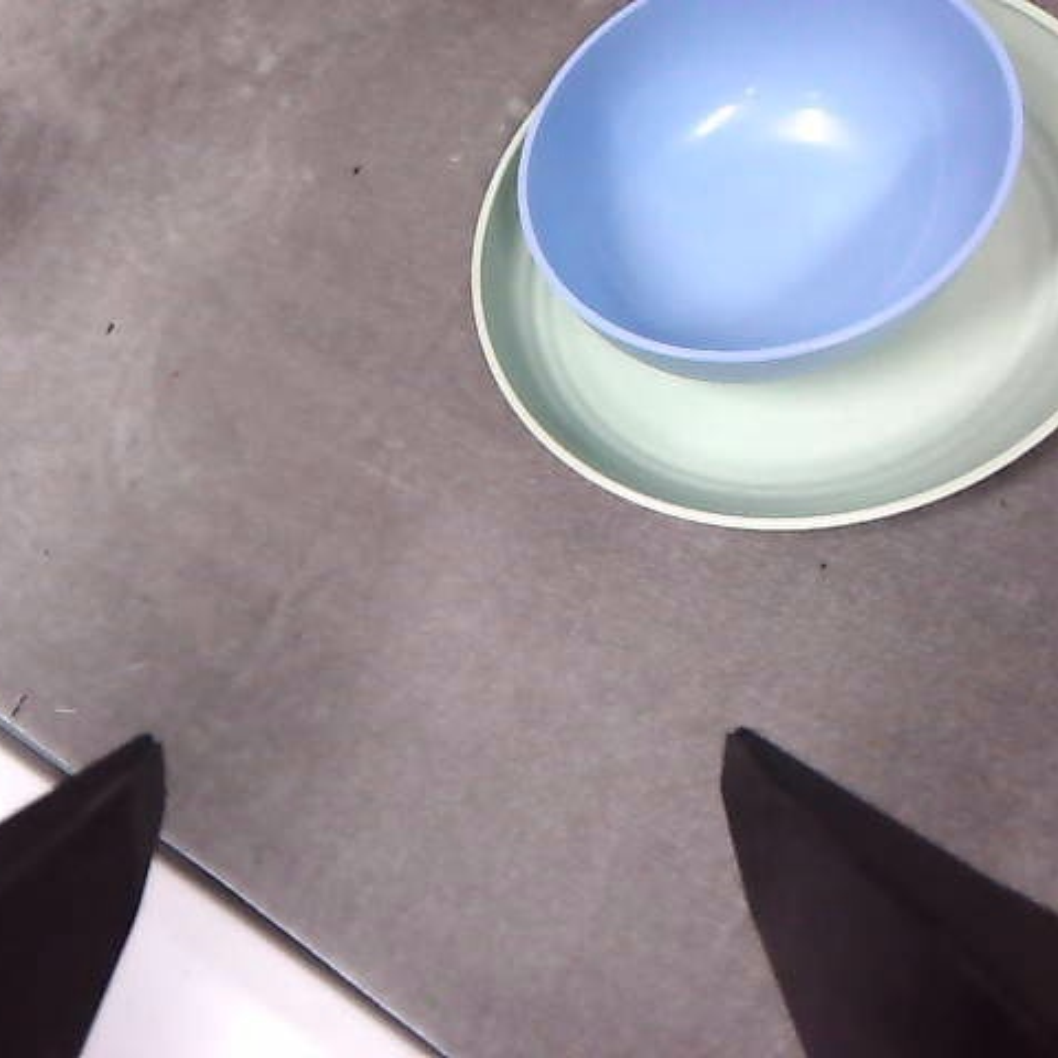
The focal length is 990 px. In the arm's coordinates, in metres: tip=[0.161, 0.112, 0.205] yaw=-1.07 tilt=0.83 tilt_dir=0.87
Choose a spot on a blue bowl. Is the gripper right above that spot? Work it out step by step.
Blue bowl: at (757, 177)
Where the gripper would land: (677, 867)
Error right in the picture ≈ 0.045 m
Error up in the picture ≈ 0.225 m
Picture right, in the arm's axes = (cos(yaw), sin(yaw)) = (cos(-1.07), sin(-1.07)) = (0.480, -0.877)
Picture up, in the arm's axes = (-sin(yaw), cos(yaw)) = (0.877, 0.480)
Move = error right × picture right + error up × picture up = 0.045 × (0.480, -0.877) + 0.225 × (0.877, 0.480) = (0.219, 0.069) m
Target = tip + move = (0.161, 0.112) + (0.219, 0.069) = (0.380, 0.181) m
Distance to move = √(0.219² + 0.069²) = 0.230 m
Lined up (within 0.02 m)? 0.230 ≥ 0.02, so no
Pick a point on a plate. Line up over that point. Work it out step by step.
Plate: at (873, 435)
Where the gripper would land: (677, 867)
Error right in the picture ≈ 0.069 m
Error up in the picture ≈ 0.123 m
Picture right, in the arm's axes = (cos(yaw), sin(yaw)) = (cos(-1.07), sin(-1.07)) = (0.480, -0.877)
Picture up, in the arm's axes = (-sin(yaw), cos(yaw)) = (0.877, 0.480)
Move = error right × picture right + error up × picture up = 0.069 × (0.480, -0.877) + 0.123 × (0.877, 0.480) = (0.141, -0.001) m
Target = tip + move = (0.161, 0.112) + (0.141, -0.001) = (0.302, 0.111) m
Distance to move = √(0.141² + (-0.001)²) = 0.141 m
Lined up already (within 0.02 m)? 0.141 ≥ 0.02, so no
